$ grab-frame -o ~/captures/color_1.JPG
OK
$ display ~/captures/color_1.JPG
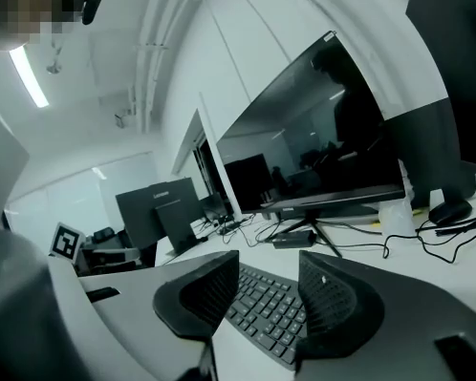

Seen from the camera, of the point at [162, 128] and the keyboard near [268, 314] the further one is the point at [162, 128].
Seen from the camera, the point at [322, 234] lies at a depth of 0.355 metres.
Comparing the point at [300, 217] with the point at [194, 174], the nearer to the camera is the point at [300, 217].
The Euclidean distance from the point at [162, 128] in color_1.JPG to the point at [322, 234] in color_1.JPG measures 3.323 metres.
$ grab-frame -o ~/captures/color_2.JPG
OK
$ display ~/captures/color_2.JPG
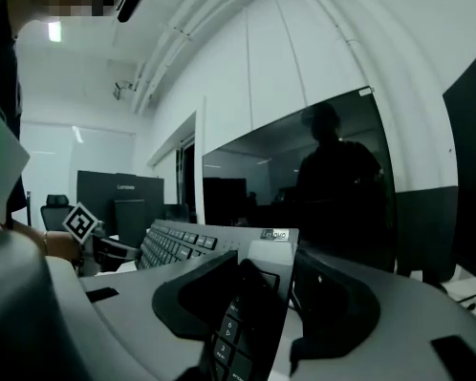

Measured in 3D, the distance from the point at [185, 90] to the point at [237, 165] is 1.570 metres.
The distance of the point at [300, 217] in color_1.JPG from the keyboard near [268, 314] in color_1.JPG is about 0.390 metres.
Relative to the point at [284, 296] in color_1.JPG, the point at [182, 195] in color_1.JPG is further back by 0.788 metres.
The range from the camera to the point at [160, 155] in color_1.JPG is 2.975 metres.
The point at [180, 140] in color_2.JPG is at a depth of 1.716 metres.
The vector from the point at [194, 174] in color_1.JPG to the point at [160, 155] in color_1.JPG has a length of 1.356 metres.
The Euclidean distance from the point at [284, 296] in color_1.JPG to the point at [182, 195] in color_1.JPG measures 0.933 metres.
